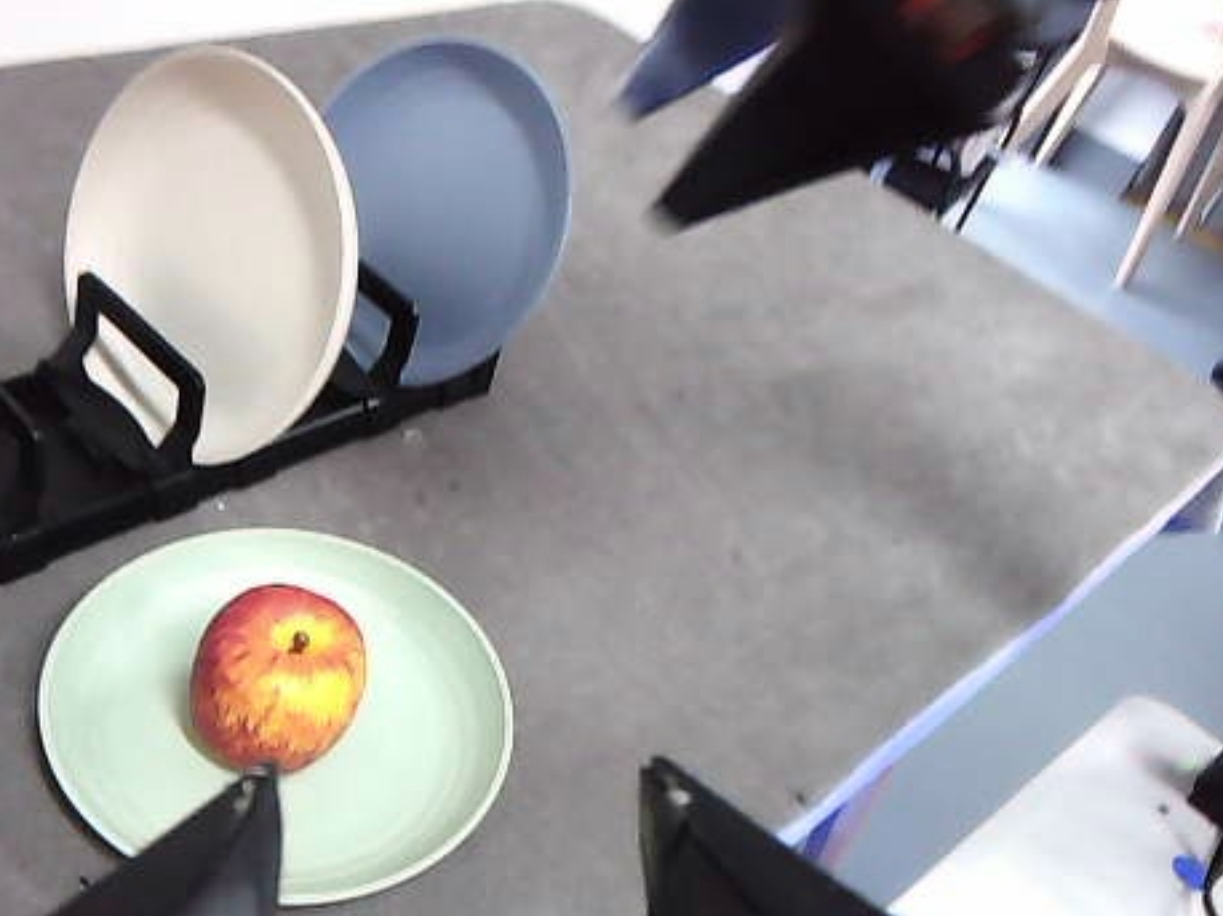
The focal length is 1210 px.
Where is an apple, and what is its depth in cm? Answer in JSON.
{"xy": [279, 660], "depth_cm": 47.7}
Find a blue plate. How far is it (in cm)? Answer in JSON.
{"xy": [447, 129], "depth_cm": 70.1}
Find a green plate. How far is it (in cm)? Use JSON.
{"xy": [409, 781], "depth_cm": 52.4}
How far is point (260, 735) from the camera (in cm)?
47.9
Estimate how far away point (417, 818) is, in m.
0.51
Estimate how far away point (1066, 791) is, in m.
0.61
